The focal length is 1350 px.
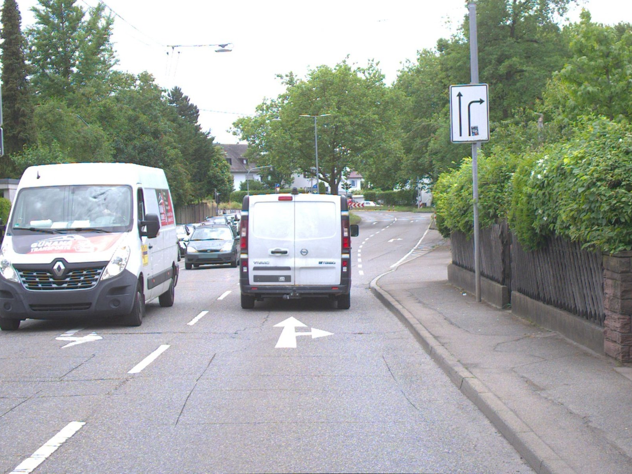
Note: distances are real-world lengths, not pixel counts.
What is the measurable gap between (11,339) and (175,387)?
579 centimetres

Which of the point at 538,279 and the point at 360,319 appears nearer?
the point at 538,279

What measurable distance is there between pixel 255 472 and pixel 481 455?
1.45m

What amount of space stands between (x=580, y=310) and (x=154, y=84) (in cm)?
6044

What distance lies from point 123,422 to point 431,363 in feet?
15.7

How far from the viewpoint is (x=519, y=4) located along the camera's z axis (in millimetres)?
58769

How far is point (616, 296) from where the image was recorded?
12.6m

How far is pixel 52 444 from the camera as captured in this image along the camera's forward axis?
8885 millimetres

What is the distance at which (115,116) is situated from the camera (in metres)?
64.8

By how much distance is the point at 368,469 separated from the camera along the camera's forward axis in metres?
8.07

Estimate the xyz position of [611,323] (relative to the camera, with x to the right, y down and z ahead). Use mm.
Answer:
(2906, 845, 13292)

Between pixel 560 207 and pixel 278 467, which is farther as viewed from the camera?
pixel 560 207

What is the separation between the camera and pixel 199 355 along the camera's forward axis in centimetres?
1479

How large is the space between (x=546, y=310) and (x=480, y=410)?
658cm

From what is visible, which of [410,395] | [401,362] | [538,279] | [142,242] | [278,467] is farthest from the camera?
[142,242]

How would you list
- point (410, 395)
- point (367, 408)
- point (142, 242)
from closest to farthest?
point (367, 408), point (410, 395), point (142, 242)

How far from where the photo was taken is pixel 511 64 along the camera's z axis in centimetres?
5810

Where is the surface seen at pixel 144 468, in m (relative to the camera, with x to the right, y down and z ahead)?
(-1.03, 1.38, 8.15)

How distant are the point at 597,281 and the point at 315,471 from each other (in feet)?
20.6

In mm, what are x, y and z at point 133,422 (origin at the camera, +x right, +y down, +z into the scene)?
(-1340, 1354, 9959)

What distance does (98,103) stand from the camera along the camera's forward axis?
65007 millimetres

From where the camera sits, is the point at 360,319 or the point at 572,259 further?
the point at 360,319

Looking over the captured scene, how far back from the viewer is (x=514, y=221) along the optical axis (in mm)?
20234
